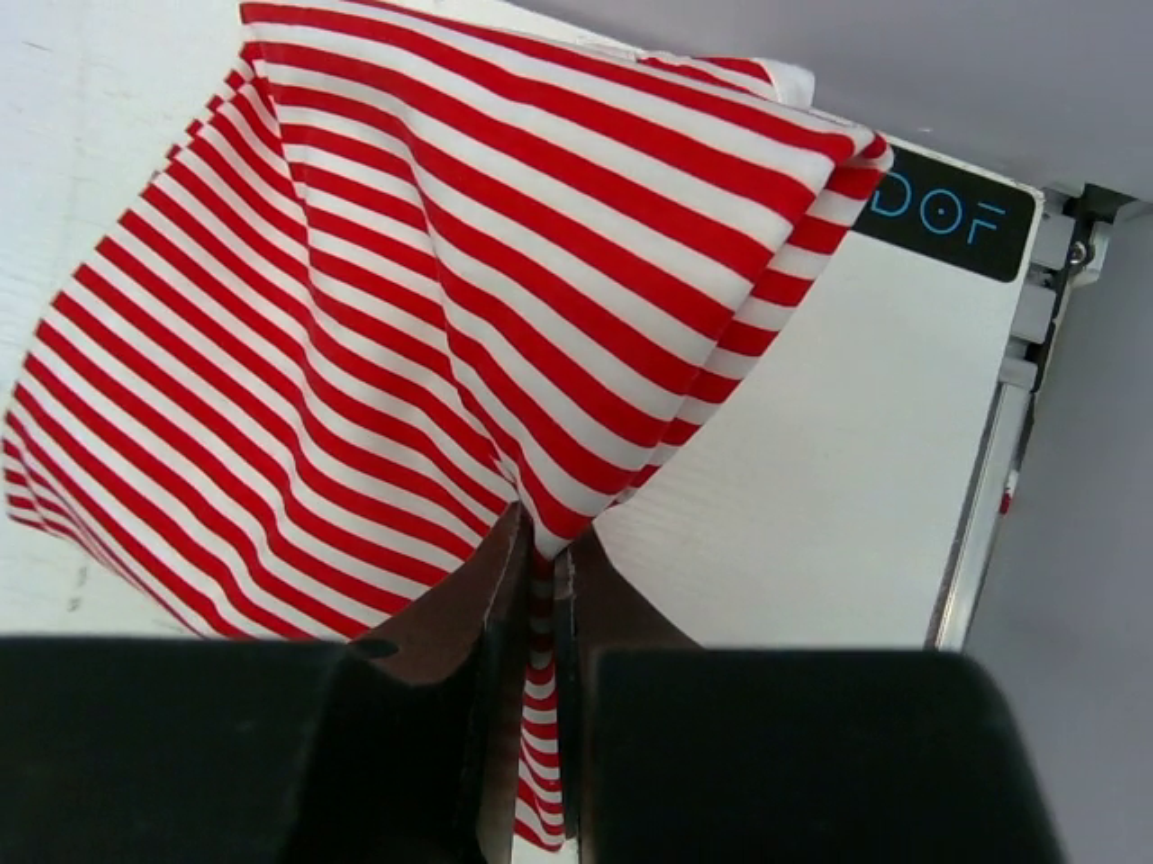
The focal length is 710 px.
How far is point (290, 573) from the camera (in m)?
0.194
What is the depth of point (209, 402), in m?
0.203
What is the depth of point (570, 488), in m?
0.122
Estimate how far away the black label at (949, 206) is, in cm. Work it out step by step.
Real size ≈ 3.4 cm
Endpoints: (933, 256), (963, 169)
Size in the image = √((963 - 933)² + (256 - 169)²) = 92 px
Distance from the camera = focal length · real size / size in the image = 710 · 3.4 / 92 = 26.2 cm
